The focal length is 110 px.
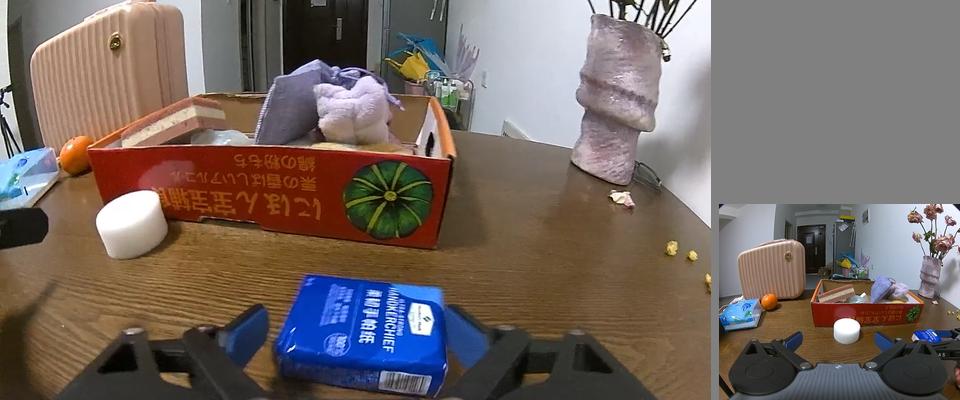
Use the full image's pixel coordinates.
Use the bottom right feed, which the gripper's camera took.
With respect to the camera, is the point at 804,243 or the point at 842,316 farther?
the point at 804,243

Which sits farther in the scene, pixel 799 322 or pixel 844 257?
pixel 844 257

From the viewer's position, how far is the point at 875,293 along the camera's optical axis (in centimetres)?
31.2

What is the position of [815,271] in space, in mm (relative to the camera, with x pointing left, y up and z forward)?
(1007, 1405, 4503)

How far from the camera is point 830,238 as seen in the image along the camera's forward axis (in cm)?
393.4

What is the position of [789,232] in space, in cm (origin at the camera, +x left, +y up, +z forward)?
(170.1, 246.8, 299.0)

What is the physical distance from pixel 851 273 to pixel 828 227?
112.48 inches

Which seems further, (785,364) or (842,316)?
(842,316)

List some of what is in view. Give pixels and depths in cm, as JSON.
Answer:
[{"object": "purple cloth pouch", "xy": [880, 288], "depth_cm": 30.0}, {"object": "blue tissue packet", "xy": [926, 335], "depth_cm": 20.0}, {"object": "pink sponge", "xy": [836, 293], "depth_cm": 29.6}, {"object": "red cardboard box", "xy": [869, 314], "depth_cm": 26.9}, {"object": "white foam cylinder", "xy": [846, 332], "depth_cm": 22.4}, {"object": "pink suitcase", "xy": [771, 270], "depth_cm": 35.3}]

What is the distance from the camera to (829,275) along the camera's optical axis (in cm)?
410.5

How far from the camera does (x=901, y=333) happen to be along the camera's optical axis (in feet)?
0.85

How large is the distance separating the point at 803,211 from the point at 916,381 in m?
4.86

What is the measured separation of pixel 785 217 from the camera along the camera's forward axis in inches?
87.53

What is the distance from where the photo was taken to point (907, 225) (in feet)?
2.47

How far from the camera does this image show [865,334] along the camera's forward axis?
26.5cm

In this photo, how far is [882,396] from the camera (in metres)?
0.03

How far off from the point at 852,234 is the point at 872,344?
2980 mm

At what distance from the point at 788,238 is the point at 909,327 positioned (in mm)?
4085
